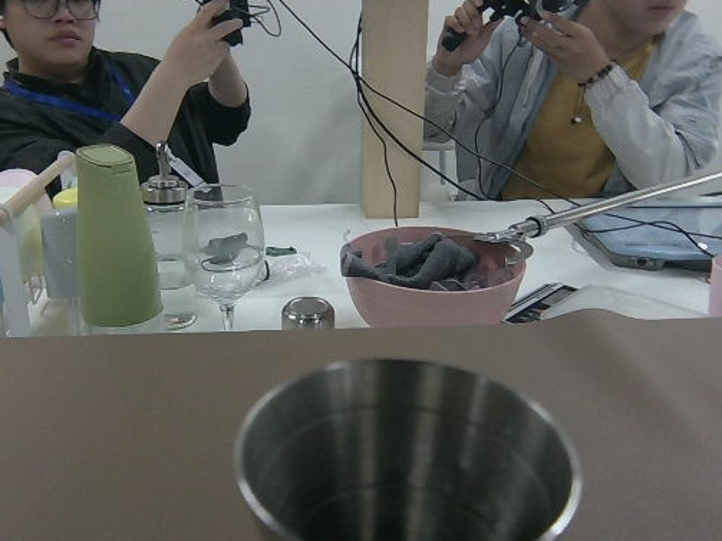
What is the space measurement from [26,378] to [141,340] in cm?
8.7

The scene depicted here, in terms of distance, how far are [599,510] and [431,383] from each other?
8.08 inches

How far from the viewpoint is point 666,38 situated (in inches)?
50.80

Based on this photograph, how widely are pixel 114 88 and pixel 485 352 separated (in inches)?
40.64

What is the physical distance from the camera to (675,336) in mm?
554

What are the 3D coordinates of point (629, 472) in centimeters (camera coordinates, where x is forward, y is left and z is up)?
(39.7, -15.5, -11.7)

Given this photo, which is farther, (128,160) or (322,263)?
(322,263)

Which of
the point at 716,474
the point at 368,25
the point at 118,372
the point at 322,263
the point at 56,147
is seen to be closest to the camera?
the point at 716,474

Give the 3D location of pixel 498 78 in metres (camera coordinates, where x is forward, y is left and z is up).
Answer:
(1.447, -0.295, 0.413)

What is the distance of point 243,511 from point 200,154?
1140 millimetres

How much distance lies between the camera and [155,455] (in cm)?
39.4

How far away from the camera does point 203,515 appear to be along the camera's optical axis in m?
0.35

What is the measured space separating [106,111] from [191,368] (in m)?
0.92

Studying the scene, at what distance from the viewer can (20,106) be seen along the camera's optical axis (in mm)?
1149

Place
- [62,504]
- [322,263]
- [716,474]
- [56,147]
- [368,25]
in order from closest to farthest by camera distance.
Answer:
[62,504], [716,474], [322,263], [368,25], [56,147]

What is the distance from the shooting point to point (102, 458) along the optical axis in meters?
0.39

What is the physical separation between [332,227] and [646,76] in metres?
0.70

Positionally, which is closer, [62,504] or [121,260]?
[62,504]

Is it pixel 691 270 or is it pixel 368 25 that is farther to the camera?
pixel 368 25

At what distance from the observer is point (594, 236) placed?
3.353 ft

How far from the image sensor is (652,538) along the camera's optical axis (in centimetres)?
35.0

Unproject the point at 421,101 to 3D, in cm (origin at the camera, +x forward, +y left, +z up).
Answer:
(108.2, -9.7, 27.3)

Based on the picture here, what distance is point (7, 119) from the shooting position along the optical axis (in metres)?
1.13
